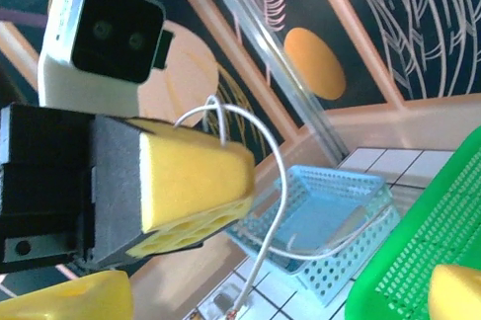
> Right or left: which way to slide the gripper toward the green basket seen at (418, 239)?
Right.
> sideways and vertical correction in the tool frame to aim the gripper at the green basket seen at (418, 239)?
Right 0.168 m, down 0.225 m.
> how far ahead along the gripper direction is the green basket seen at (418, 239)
0.284 m.
